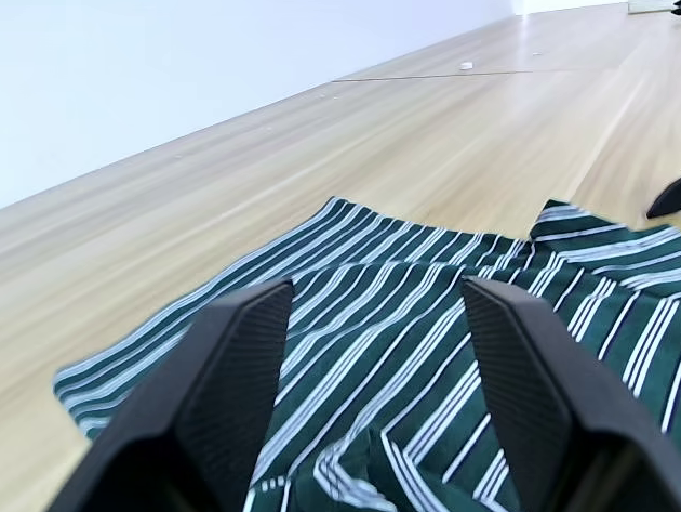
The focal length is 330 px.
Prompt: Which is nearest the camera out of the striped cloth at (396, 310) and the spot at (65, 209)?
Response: That's the striped cloth at (396, 310).

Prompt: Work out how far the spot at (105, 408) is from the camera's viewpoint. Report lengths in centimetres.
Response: 19.8 cm, roughly.

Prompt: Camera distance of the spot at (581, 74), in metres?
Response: Roughly 0.516 m.

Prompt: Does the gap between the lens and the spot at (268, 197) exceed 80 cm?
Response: No

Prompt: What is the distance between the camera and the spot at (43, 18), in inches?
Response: It's 18.2 in away.

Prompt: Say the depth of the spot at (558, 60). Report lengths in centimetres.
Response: Roughly 60.8 cm from the viewpoint.

